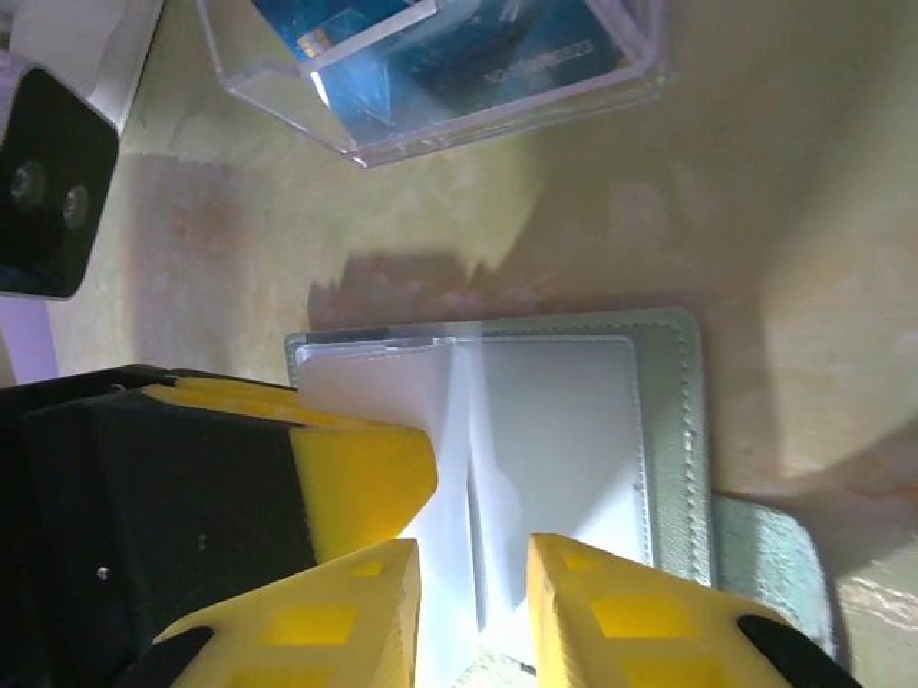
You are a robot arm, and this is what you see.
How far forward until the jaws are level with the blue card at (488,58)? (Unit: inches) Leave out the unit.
3
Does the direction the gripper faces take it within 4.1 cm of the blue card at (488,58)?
Nope
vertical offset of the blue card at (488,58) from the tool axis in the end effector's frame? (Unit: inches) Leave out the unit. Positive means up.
3
